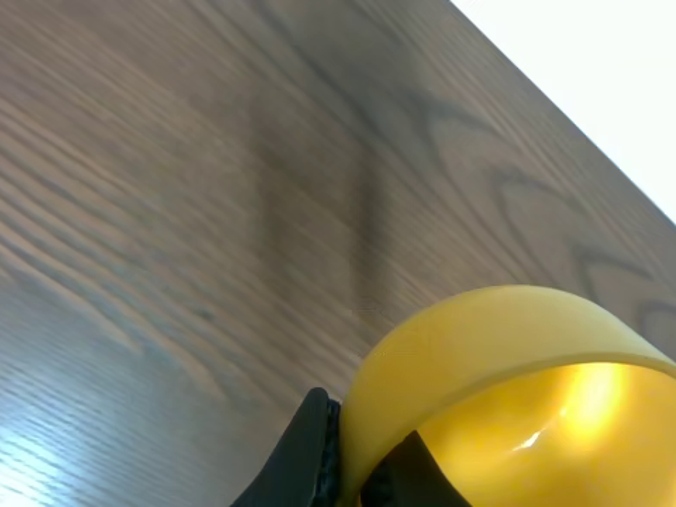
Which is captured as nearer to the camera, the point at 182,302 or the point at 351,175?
the point at 182,302

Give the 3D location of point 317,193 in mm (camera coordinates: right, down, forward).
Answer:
(-14, -41, 315)

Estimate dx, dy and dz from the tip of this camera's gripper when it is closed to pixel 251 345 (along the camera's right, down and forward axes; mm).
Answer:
(-57, 25, 197)

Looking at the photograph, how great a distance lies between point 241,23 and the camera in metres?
0.30

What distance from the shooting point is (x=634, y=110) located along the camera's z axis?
13.80 inches

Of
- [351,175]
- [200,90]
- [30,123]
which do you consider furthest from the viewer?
[351,175]

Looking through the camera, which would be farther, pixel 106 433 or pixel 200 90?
pixel 200 90

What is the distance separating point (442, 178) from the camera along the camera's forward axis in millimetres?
351

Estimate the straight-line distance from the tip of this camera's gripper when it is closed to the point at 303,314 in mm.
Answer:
212

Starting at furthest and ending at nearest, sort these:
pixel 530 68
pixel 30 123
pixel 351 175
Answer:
1. pixel 530 68
2. pixel 351 175
3. pixel 30 123

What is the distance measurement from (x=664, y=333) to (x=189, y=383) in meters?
0.43

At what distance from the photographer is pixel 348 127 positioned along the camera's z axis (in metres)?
0.33

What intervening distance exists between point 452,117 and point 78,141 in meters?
0.26

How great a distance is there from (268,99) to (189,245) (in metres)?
0.11

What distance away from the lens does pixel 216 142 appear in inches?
11.56

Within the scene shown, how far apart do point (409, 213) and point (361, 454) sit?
0.28 meters

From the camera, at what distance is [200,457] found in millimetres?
278

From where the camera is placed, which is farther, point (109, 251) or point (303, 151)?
point (303, 151)

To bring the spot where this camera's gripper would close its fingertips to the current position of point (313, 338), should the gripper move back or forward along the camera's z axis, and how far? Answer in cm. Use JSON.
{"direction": "forward", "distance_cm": 21.1}

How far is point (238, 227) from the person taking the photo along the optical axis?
0.967 ft

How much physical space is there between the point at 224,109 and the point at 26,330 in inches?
6.77

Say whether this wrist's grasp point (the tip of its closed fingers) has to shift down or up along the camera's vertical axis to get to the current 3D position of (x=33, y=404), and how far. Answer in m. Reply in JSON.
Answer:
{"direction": "down", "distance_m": 0.048}

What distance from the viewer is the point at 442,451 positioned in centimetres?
10.8

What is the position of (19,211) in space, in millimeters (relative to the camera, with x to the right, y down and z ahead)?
(-175, -23, 255)

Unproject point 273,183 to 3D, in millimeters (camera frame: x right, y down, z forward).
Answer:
(-42, -46, 305)

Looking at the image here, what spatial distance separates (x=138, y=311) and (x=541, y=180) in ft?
1.07

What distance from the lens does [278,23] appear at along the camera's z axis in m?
0.31
